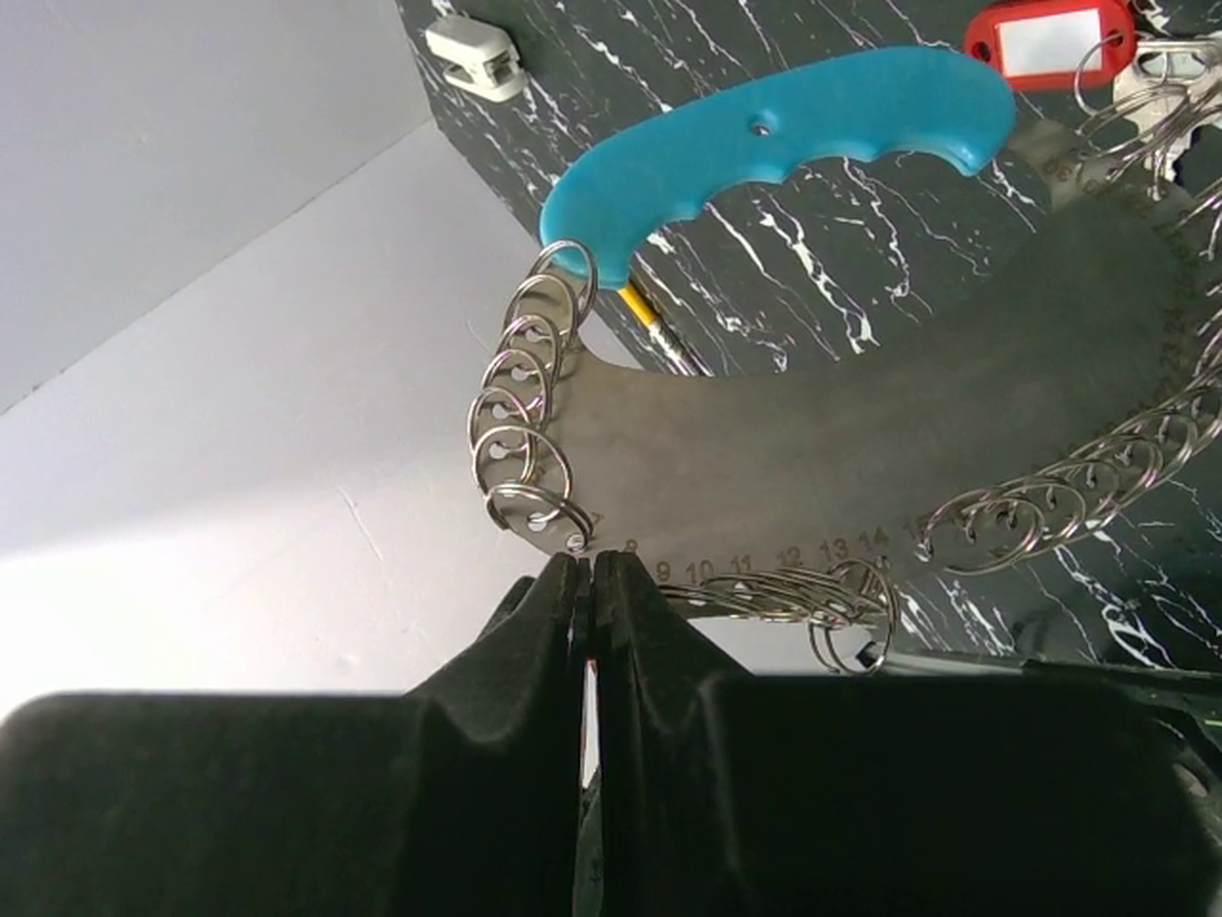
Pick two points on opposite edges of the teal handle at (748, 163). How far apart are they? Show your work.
Real size ~ 10.4 cm
Opposite edges: (540, 230), (1004, 83)
Apparent size = sqrt((1004 - 540)**2 + (230 - 83)**2) = 487 px
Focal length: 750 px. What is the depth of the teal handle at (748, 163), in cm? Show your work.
Depth = focal length * real size / apparent size = 750 * 10.4 / 487 = 16.0 cm
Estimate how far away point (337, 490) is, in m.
0.766
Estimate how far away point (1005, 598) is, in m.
0.416
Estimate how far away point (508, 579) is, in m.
0.758
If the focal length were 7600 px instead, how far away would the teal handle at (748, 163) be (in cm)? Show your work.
Depth = focal length * real size / apparent size = 7600 * 10.4 / 487 = 162.3 cm
